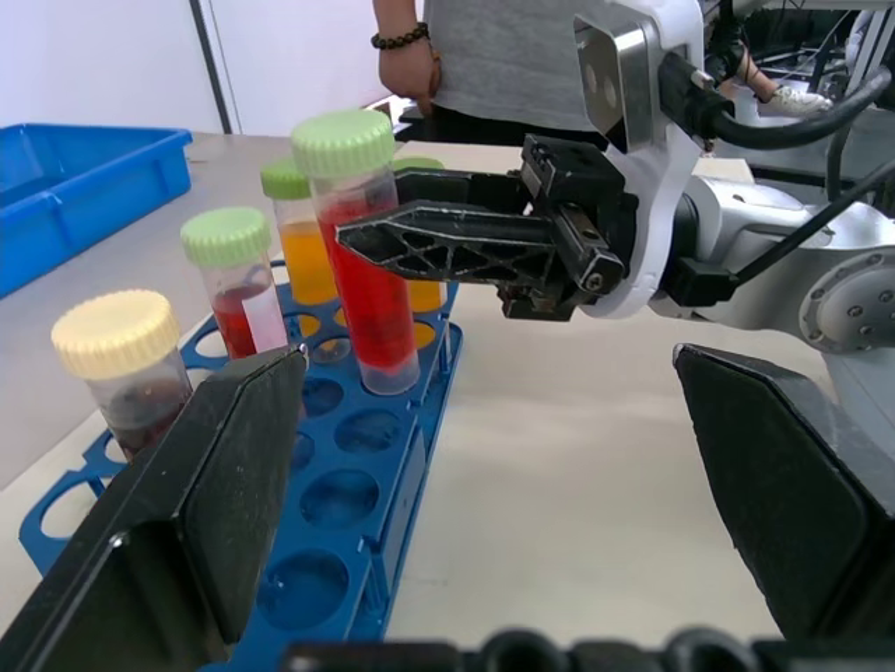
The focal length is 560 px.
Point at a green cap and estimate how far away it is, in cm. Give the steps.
Pixel: (228, 237)
Endpoints: (183, 245), (269, 229)
Apparent span = √((269 - 183)² + (245 - 229)²) = 87 px
Actual span ≈ 3.4 cm
Distance = focal length · actual span / apparent span = 560 · 3.4 / 87 = 21.9 cm
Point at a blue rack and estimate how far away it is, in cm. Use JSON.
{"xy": [365, 447], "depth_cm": 23.0}
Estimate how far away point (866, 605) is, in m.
0.060
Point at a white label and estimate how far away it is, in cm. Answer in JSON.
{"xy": [262, 308], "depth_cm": 23.5}
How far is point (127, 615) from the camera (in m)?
0.057
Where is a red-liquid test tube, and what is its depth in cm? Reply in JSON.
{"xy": [343, 150], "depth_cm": 18.2}
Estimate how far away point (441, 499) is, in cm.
25.3
